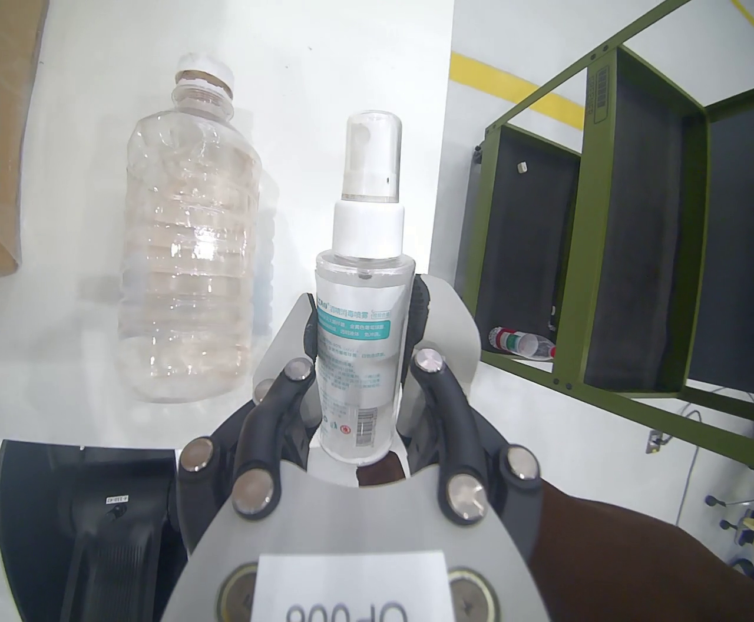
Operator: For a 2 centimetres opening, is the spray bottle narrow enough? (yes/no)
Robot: No.
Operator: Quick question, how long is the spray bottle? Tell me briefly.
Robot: Measured along its longest side, the spray bottle is about 13.7 centimetres.
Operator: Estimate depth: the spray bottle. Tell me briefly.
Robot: The distance between the lens and the spray bottle is 9.9 centimetres.
